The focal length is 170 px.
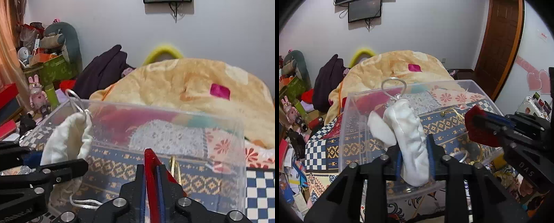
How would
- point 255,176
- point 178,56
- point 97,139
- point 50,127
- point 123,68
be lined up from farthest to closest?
point 178,56, point 123,68, point 97,139, point 50,127, point 255,176

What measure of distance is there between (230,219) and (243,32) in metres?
1.521

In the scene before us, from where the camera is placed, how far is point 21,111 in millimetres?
1007

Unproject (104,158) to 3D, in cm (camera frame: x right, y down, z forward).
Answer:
(-5.1, 7.0, 24.2)

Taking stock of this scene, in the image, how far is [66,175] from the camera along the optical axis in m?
0.125

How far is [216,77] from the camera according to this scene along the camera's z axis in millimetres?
637

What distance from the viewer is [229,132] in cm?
17.4

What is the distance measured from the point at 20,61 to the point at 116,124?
6.011 feet

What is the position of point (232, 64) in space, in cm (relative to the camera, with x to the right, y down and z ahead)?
(83.5, -44.1, 127.6)

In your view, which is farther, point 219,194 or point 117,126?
point 117,126

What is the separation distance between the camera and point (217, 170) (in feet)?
0.631

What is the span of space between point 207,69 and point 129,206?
701 mm

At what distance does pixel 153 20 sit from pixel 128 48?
366mm

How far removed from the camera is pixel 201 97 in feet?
1.853

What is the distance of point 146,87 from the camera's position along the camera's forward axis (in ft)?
2.341

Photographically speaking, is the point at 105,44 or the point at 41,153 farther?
the point at 105,44

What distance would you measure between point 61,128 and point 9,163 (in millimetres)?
70

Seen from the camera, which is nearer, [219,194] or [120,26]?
[219,194]

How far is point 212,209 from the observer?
151 mm

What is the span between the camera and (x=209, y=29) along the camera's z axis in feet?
3.908

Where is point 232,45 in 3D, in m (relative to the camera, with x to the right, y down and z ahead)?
(0.803, -0.598, 1.184)

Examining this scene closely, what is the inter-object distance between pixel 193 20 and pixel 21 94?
1808mm

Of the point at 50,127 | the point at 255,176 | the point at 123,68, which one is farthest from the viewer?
the point at 123,68
